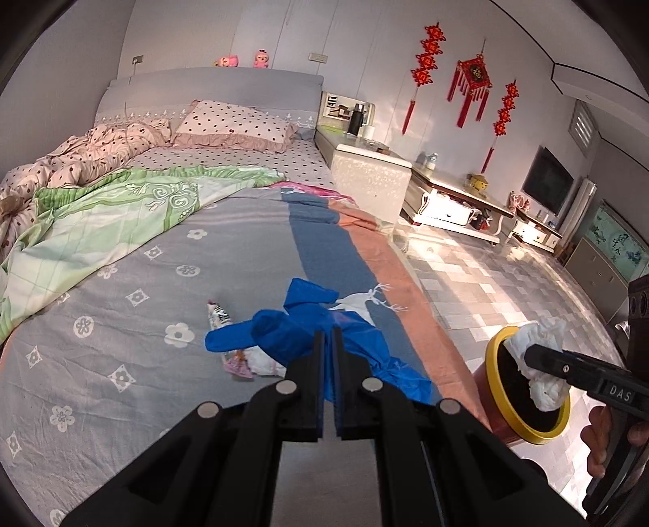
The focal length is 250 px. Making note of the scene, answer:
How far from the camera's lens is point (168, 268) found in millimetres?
407

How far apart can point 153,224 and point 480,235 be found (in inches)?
107.33

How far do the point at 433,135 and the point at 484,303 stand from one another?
5.961ft

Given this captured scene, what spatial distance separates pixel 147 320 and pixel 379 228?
0.567m

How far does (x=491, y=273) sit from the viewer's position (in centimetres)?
182.8

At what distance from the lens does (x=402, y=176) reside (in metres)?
1.250

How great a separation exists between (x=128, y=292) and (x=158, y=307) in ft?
0.261

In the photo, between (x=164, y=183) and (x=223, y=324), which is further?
(x=164, y=183)

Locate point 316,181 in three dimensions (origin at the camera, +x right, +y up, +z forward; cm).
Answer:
(-3.3, 41.0, 102.2)

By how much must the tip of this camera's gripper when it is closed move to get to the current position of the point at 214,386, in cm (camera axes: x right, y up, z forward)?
(-13.7, -10.4, 14.0)

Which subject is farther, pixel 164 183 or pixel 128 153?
pixel 128 153

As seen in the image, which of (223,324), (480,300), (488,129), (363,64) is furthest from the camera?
(488,129)

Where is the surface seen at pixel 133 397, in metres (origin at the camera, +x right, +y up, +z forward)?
(-0.244, -0.155, 0.221)

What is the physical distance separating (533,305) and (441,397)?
2.150m

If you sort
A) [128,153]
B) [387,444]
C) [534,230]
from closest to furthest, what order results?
[387,444] < [128,153] < [534,230]

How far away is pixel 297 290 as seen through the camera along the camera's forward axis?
17.0 cm

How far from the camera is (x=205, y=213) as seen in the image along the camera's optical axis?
0.576m

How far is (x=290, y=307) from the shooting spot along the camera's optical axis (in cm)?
15.8

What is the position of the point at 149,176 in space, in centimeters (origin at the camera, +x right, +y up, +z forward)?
(-74.0, 42.6, 80.5)

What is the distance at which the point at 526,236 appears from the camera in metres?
2.929

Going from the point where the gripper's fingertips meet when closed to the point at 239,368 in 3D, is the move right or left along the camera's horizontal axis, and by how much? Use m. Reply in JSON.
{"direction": "left", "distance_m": 0.111}

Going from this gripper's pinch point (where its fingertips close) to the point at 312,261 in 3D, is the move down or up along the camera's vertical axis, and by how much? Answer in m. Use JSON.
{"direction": "up", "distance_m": 0.064}

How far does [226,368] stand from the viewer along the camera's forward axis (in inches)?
11.61

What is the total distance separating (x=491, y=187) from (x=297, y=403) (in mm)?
3617

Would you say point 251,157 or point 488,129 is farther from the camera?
point 488,129

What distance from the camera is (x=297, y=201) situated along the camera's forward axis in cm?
68.4

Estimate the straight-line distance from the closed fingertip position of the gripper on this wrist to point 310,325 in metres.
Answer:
0.013
